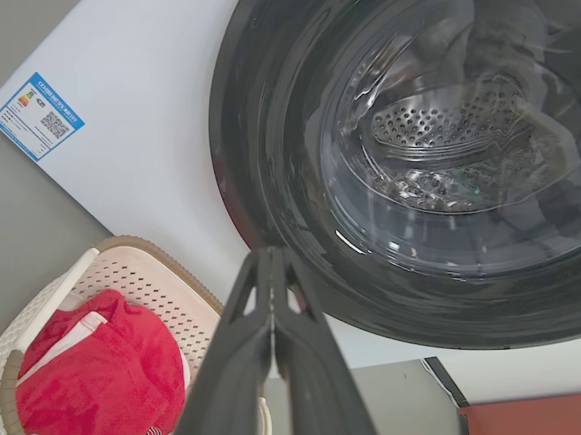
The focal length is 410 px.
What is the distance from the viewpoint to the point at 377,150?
42.9cm

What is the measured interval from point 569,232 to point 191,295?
1.359 feet

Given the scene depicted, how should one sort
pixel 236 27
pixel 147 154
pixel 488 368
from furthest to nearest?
pixel 488 368 > pixel 147 154 > pixel 236 27

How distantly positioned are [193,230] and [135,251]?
84 mm

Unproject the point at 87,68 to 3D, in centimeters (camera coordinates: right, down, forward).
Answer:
(-19.8, -14.6, 38.4)

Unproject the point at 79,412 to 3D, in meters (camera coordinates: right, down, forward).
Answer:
(-0.200, 0.185, 0.384)

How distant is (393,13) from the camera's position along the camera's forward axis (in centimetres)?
32.3

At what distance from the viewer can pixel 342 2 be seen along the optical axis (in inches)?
12.14

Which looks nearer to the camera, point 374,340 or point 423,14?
point 423,14

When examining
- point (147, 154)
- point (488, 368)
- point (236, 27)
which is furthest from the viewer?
point (488, 368)

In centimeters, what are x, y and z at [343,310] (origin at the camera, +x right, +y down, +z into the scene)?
(6.2, 11.0, 49.6)

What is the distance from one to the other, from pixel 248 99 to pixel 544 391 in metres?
1.373

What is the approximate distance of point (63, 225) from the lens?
0.496 metres

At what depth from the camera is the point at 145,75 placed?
379mm

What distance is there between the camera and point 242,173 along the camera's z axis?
0.407 metres

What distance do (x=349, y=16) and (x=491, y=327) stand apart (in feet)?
1.209

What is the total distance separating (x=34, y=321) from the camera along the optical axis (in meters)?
0.318

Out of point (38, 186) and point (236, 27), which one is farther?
point (38, 186)

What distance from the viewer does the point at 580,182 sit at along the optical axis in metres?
0.396

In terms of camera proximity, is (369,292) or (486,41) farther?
(369,292)

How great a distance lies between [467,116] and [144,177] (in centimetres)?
35.1

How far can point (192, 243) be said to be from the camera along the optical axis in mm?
528

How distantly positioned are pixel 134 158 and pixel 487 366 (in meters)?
1.203
